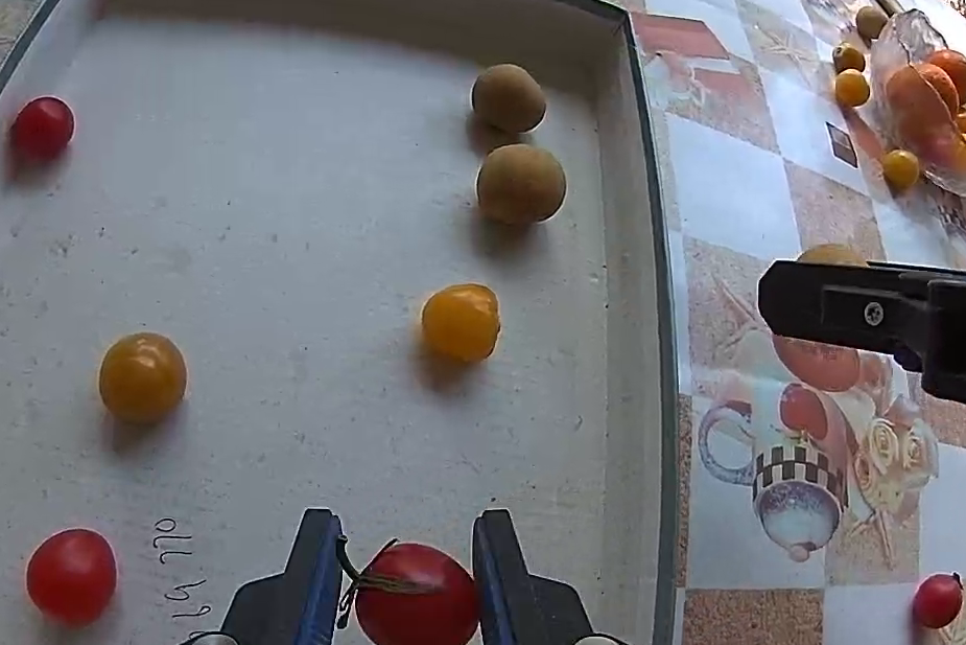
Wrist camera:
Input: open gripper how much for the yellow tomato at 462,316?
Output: 2.1 cm
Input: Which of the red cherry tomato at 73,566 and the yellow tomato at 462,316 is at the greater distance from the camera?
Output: The yellow tomato
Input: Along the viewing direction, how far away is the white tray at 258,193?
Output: 19.2 cm
